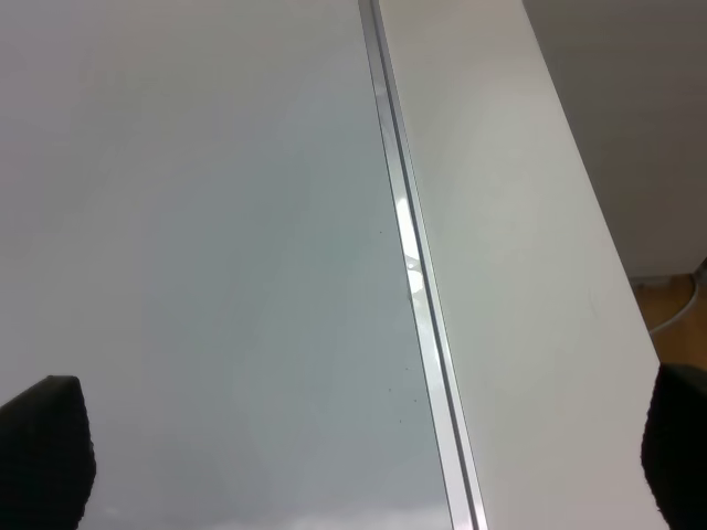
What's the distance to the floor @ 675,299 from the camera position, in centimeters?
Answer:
around 170cm
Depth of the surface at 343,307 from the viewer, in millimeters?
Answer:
around 413mm
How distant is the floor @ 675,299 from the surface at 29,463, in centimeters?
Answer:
around 181cm
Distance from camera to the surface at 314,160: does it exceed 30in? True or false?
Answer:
false
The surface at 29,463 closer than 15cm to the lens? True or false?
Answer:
true
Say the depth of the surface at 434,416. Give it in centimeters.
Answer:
around 38cm
